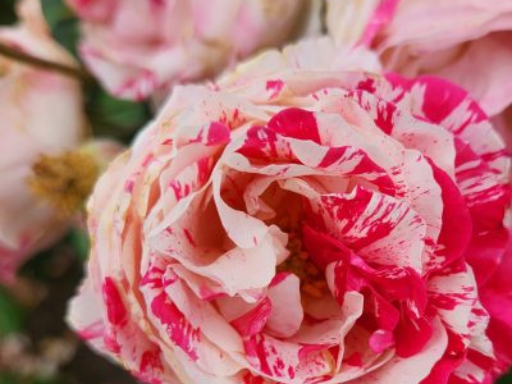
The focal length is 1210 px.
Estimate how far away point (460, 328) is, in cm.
22.8
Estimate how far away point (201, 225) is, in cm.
23.5
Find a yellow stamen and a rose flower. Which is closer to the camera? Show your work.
Yellow stamen: at (64, 179), depth ~ 28.7 cm
Rose flower: at (311, 259), depth ~ 24.4 cm
Comparison: 24.4 < 28.7
Answer: rose flower
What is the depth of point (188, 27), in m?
0.279
